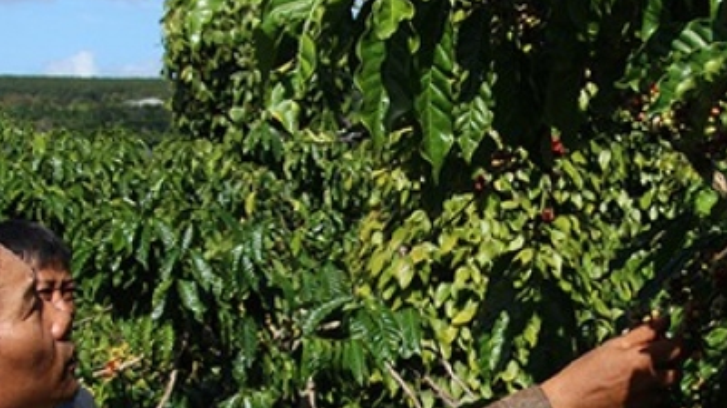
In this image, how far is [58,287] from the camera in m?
2.26

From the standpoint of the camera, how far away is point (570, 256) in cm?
573

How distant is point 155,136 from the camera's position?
58.4 feet

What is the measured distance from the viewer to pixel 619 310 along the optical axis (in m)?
4.86

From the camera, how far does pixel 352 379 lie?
386cm

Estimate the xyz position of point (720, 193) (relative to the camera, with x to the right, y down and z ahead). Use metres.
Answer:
(0.52, -0.02, 2.18)

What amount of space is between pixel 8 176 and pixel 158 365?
226cm

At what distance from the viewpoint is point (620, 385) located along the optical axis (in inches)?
76.2

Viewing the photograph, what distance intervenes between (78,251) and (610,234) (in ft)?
12.0

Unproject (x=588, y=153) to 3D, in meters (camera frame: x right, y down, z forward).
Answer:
(1.09, -0.25, 7.33)

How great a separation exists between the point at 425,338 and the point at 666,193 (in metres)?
4.06

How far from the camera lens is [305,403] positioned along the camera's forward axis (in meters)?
4.07

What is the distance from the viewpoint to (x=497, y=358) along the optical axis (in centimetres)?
253

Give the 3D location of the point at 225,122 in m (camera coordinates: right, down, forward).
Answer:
(-1.18, -0.70, 13.41)

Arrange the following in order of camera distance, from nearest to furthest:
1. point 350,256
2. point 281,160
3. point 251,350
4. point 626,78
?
1. point 626,78
2. point 251,350
3. point 350,256
4. point 281,160

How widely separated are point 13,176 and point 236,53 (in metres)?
6.87

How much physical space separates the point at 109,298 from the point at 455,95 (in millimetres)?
2447

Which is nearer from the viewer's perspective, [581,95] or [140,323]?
[581,95]

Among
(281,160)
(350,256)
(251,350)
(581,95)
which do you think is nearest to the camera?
(581,95)

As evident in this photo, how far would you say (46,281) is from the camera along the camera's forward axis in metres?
2.18

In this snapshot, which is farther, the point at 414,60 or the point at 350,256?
the point at 350,256

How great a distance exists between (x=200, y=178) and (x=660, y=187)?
269 cm

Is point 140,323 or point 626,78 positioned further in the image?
point 140,323
